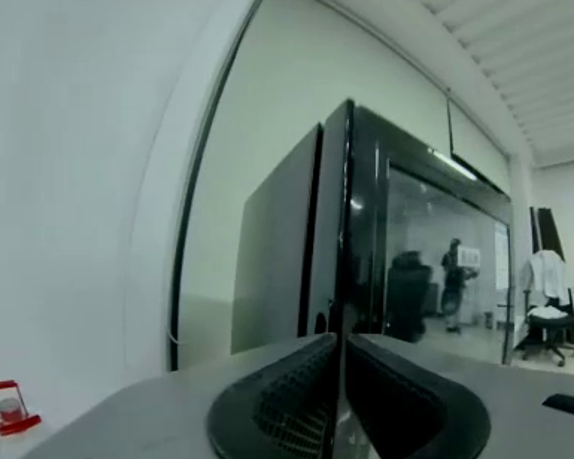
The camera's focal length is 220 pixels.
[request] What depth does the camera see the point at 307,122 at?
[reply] I'd estimate 97.7 centimetres.
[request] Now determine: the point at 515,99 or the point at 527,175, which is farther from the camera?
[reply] That would be the point at 527,175.
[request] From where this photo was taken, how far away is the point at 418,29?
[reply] Somewhere near 117.0 centimetres.
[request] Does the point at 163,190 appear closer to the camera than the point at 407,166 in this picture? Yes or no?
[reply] no
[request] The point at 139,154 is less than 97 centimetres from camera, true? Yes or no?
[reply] yes
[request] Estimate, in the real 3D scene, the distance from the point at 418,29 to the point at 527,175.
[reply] Roughly 265.5 centimetres in a straight line.
